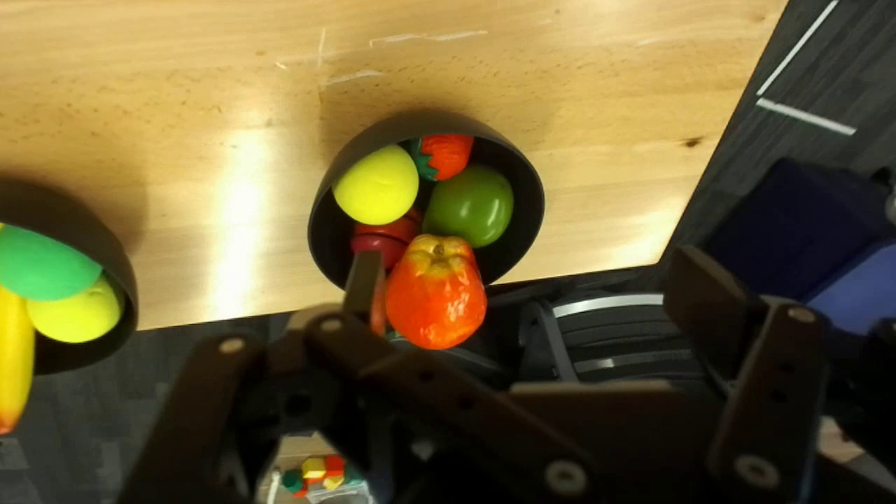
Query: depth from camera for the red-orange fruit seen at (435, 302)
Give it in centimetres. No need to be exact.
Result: 35cm
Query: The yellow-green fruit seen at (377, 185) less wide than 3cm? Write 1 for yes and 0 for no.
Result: 0
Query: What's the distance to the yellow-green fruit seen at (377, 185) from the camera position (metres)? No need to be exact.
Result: 0.34m
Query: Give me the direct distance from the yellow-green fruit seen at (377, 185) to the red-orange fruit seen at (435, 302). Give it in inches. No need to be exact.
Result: 3in
